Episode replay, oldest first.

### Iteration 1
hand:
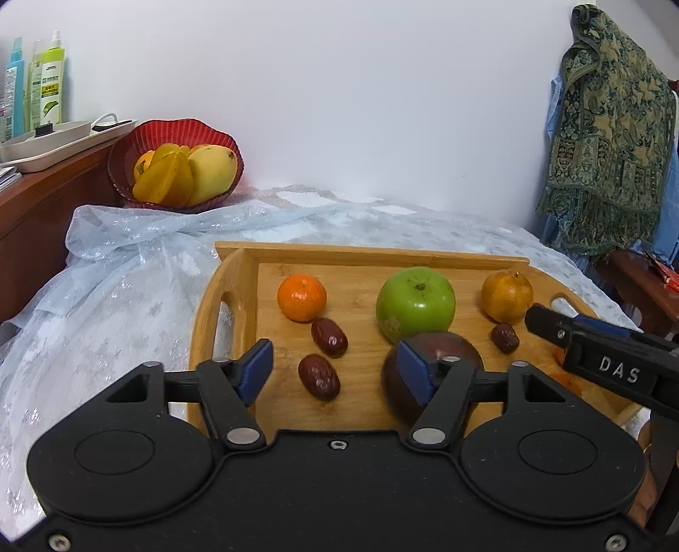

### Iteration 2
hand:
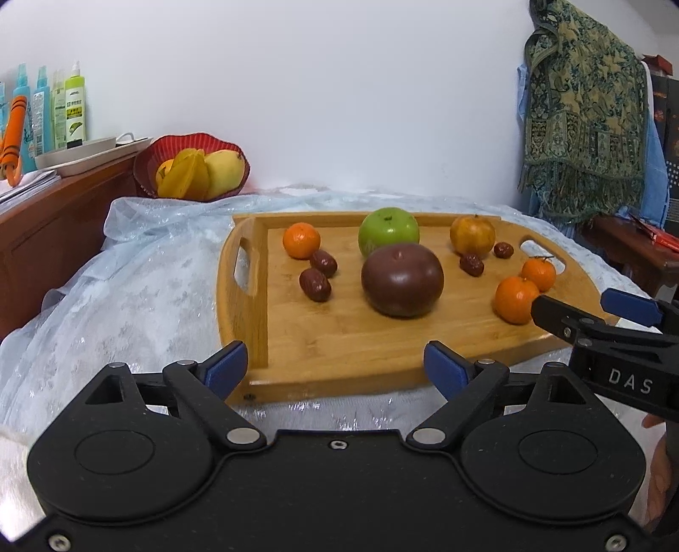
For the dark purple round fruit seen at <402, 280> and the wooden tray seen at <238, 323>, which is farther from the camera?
dark purple round fruit
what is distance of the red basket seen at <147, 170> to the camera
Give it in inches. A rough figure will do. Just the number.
19
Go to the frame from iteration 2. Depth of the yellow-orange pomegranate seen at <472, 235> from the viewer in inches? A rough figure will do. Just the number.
13
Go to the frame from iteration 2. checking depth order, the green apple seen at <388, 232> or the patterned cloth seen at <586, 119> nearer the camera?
green apple
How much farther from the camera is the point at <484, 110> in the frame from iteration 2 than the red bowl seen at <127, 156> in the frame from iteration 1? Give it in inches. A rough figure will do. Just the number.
11
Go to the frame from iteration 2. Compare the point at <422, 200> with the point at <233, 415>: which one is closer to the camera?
point at <233, 415>
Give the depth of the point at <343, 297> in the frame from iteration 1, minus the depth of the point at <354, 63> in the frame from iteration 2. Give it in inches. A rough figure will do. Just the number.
-13
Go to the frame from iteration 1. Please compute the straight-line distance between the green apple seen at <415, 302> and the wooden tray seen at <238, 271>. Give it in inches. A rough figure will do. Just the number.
6
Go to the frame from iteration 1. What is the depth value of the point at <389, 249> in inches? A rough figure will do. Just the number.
13
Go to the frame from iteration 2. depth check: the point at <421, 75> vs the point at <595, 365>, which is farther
point at <421, 75>
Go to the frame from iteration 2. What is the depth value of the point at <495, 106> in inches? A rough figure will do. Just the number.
27
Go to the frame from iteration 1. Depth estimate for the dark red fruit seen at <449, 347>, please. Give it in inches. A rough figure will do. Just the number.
7
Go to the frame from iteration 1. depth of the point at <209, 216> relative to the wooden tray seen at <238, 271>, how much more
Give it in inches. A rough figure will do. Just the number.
4
